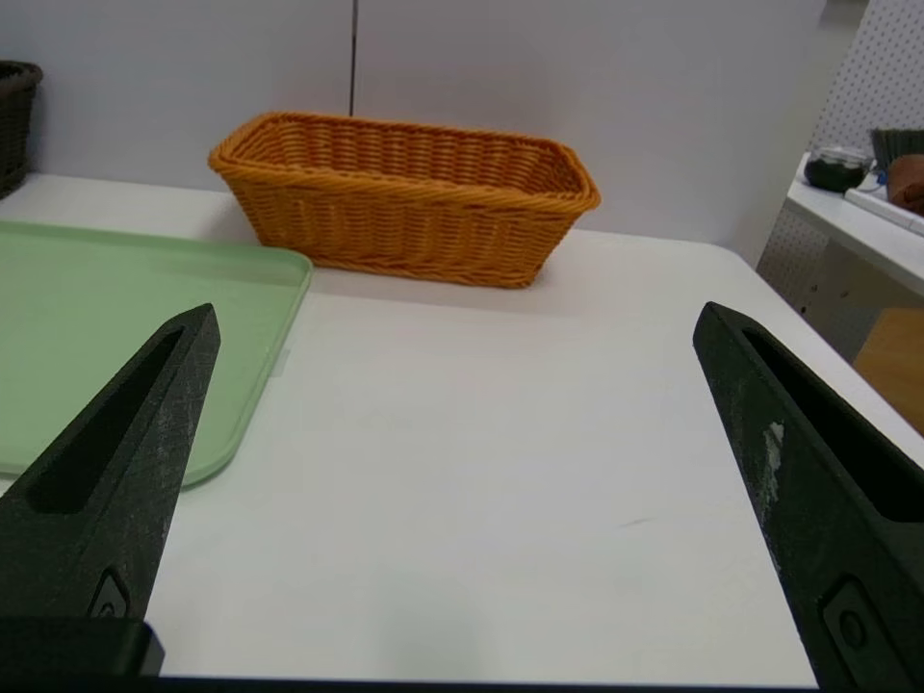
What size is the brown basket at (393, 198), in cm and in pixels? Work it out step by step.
Actual size ≈ 25.3 cm
Opposite edges: (227, 181), (577, 218)
Size in pixels = √((577 − 227)² + (218 − 181)²) = 352 px
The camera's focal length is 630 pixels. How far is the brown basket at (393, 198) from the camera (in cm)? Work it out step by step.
Distance from the camera = focal length × actual size / size in pixels = 630 × 25.3 / 352 = 45.3 cm
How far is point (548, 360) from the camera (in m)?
0.41
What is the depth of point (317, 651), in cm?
22.8
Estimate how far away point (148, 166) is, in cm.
64.3
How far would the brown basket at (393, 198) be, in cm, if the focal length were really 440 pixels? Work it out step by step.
Distance from the camera = focal length × actual size / size in pixels = 440 × 25.3 / 352 = 31.6 cm
